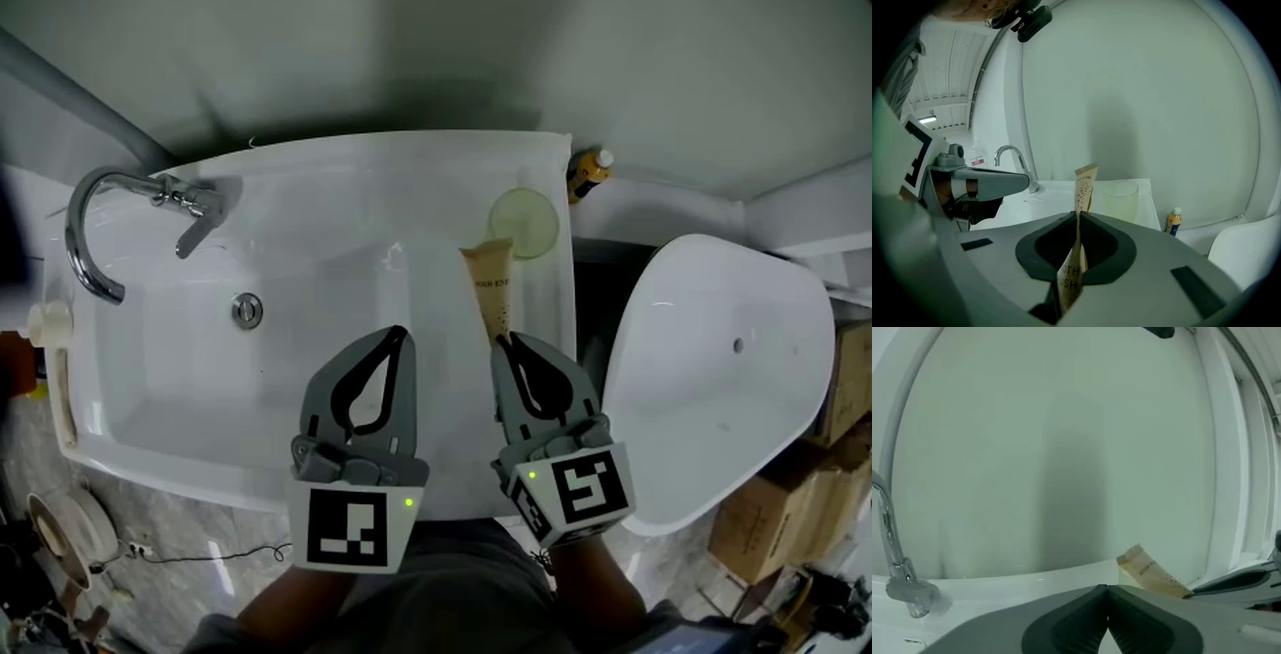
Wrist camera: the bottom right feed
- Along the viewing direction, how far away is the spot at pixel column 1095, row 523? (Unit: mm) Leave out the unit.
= 480
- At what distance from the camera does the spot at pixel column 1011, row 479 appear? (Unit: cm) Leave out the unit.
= 41.7
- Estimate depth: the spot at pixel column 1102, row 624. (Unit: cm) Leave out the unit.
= 7.6
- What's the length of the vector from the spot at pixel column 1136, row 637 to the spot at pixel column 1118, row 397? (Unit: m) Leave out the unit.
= 0.650
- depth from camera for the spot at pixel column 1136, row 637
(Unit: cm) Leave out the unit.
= 5.1
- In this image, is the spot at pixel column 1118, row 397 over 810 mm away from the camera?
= Nope
